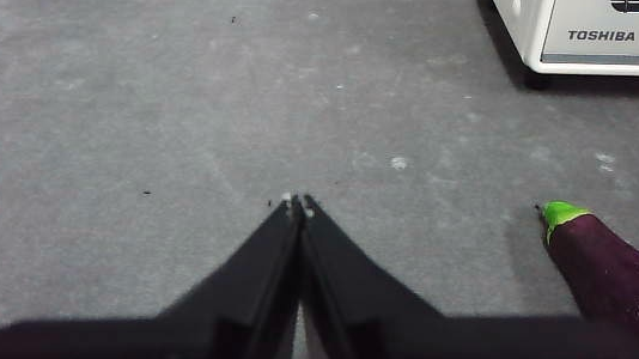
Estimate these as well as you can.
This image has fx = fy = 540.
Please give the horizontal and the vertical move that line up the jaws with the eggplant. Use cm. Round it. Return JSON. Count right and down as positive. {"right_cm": 13, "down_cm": 8}
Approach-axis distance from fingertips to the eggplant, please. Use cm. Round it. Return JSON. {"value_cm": 8}
